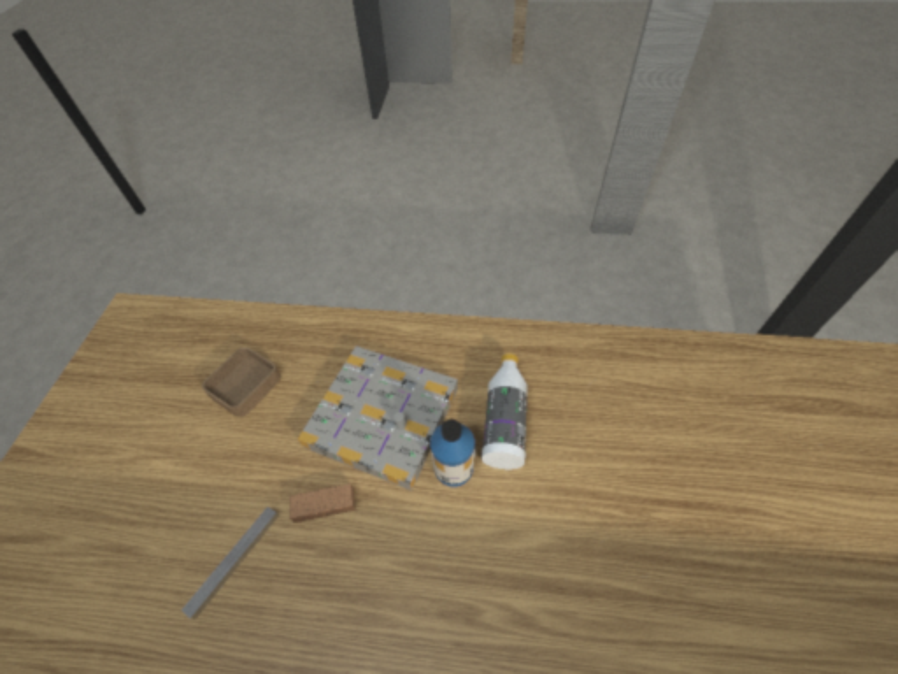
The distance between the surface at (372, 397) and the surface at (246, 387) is 25.1 centimetres.
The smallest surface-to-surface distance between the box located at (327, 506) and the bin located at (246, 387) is 19.3 centimetres.
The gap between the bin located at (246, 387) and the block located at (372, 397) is 11.4 centimetres.
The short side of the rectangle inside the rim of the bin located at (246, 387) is 8.8 centimetres.
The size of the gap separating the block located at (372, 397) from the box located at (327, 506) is 3.1 centimetres.
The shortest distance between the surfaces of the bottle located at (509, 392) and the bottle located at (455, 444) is 1.3 centimetres.
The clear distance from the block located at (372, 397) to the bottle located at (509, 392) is 5.6 centimetres.
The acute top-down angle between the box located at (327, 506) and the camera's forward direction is 81°.
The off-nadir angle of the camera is 36°.
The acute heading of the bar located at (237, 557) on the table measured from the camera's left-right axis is 58°.
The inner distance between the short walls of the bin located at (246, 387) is 10.1 centimetres.
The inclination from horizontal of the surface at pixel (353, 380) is 0°.
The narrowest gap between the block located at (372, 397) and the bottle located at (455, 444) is 1.6 centimetres.
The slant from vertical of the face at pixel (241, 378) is 89°.
